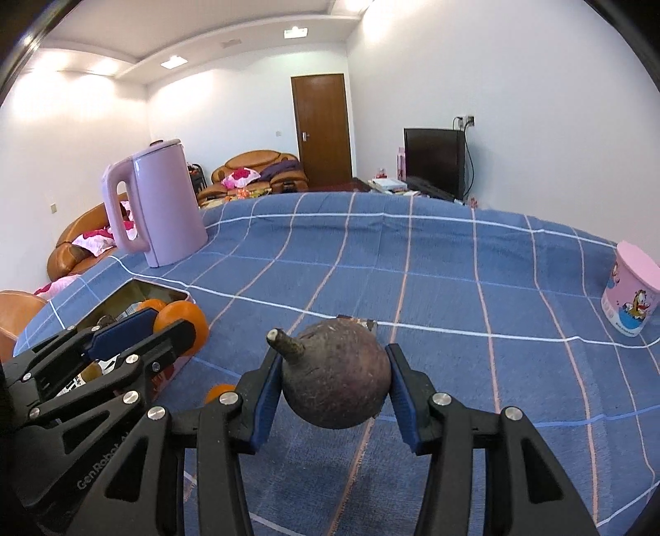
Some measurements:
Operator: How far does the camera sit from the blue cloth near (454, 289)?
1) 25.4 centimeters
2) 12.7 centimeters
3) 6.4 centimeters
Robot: 1
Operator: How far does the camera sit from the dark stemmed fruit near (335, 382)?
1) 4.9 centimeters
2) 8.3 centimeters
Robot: 2
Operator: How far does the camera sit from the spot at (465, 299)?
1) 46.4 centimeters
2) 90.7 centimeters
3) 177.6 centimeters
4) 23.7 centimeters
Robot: 4
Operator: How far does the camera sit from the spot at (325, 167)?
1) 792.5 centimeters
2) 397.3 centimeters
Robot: 2
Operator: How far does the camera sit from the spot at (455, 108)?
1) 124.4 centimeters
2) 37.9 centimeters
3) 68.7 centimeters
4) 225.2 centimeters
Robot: 1
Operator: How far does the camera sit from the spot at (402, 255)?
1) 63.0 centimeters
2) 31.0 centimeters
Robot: 2
